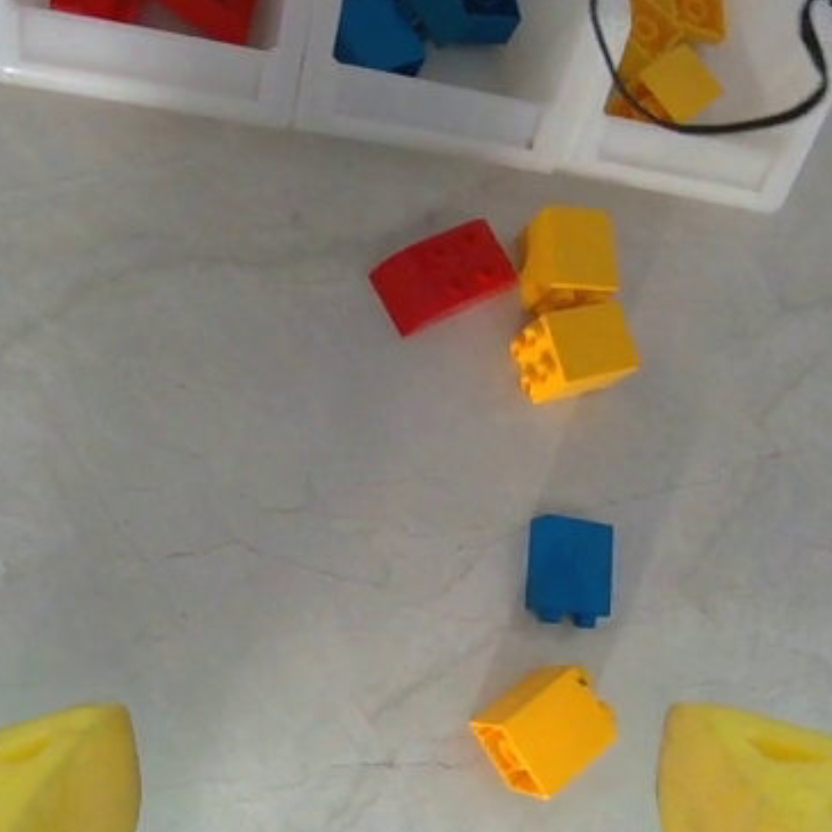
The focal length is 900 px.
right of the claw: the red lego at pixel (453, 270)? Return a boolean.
True
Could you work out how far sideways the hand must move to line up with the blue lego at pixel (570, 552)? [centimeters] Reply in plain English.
Compared with the fingertips, the blue lego at pixel (570, 552) sits off to the side by 7.3 centimeters to the right.
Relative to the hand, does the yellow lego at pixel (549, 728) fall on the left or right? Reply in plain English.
To reach the yellow lego at pixel (549, 728), the hand has to go right.
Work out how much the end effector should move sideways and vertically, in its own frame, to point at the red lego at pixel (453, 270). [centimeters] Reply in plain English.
The sideways and vertical offset from the gripper's axis to the red lego at pixel (453, 270) is 2.7 centimeters to the right and 4.2 centimeters down.
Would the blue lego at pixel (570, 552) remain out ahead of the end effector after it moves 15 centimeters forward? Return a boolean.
True
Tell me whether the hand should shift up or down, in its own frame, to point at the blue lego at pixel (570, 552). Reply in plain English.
For pointing at the blue lego at pixel (570, 552), the required vertical shift in the tool frame is down.
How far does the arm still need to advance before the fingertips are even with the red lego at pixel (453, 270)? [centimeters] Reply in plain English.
In the gripper's forward direction, the gap from the tips to the red lego at pixel (453, 270) measures 30.4 centimeters.
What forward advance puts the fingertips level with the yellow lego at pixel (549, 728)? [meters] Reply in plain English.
Along the gripper's pointing direction, the yellow lego at pixel (549, 728) lies ahead of the fingertips by 0.178 meters.
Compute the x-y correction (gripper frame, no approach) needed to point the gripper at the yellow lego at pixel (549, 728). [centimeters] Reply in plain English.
Aligning the claw with the yellow lego at pixel (549, 728) in the end effector's frame takes 5.8 centimeters to the right and 17.7 centimeters down.
